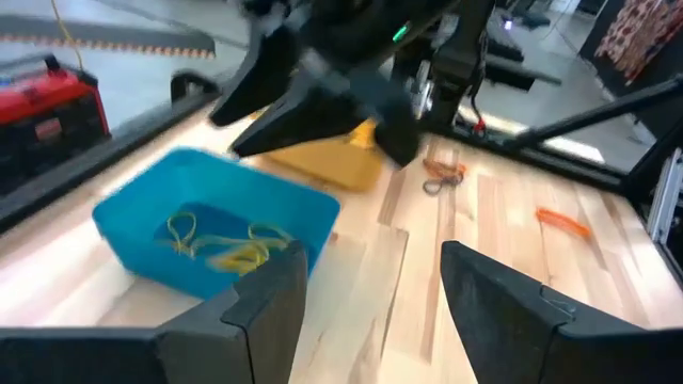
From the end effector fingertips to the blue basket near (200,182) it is 0.32 metres.
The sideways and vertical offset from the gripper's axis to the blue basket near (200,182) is 0.17 metres to the left and 0.06 metres down.
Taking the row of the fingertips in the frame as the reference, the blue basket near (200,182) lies above it.
